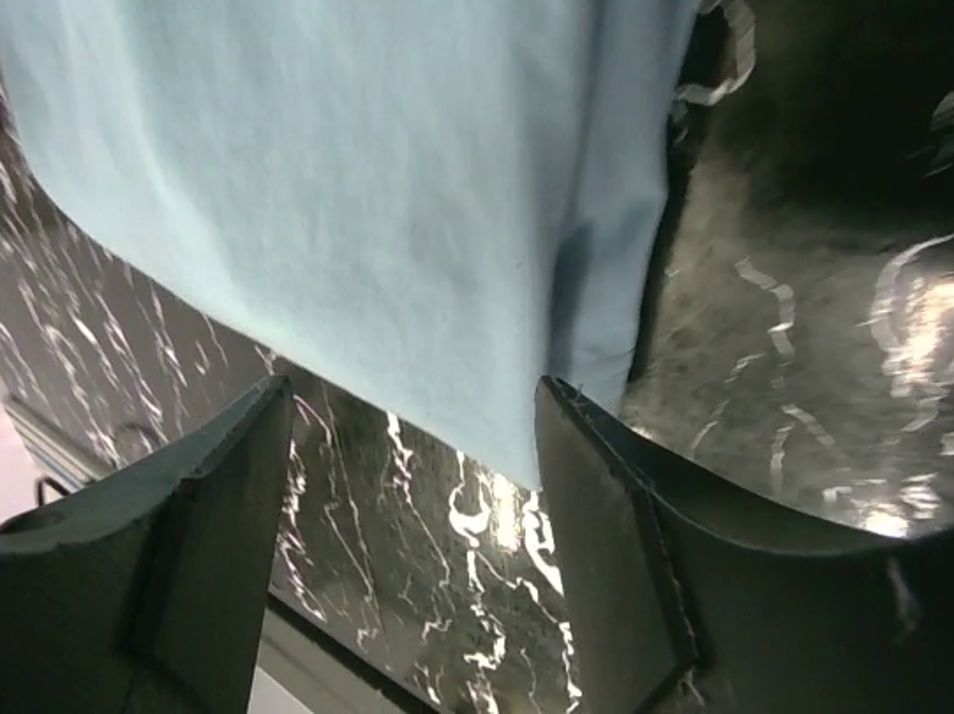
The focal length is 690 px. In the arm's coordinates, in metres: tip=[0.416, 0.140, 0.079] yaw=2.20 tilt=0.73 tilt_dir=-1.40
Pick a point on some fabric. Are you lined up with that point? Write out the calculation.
Fabric: at (351, 101)
Where the gripper would land, going straight down: (522, 298)
Error right in the image ≈ -0.056 m
Error up in the image ≈ 0.042 m
Image right, in the arm's axes = (cos(yaw), sin(yaw)) = (cos(2.20), sin(2.20)) = (-0.589, 0.808)
Image up, in the arm's axes = (-sin(yaw), cos(yaw)) = (-0.808, -0.589)
Move = error right × image right + error up × image up = -0.056 × (-0.589, 0.808) + 0.042 × (-0.808, -0.589) = (-0.001, -0.070) m
Goal = tip + move = (0.416, 0.140) + (-0.001, -0.070) = (0.415, 0.070) m
Length of the move = √((-0.001)² + (-0.070)²) = 0.070 m
Lined up (within 0.02 m)? 0.070 ≥ 0.02, so no
